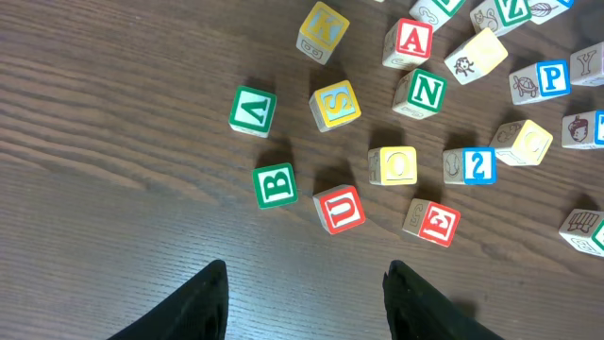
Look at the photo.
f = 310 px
Q1. In 'from the camera, the yellow block at x=487, y=52 is on the ___ of the wooden cube at x=324, y=27', which option is incorrect, right or left?
A1. left

Q2. Is a rightward move in the image the correct choice for getting from the wooden cube at x=324, y=27 to the yellow block at x=487, y=52?
A2. yes

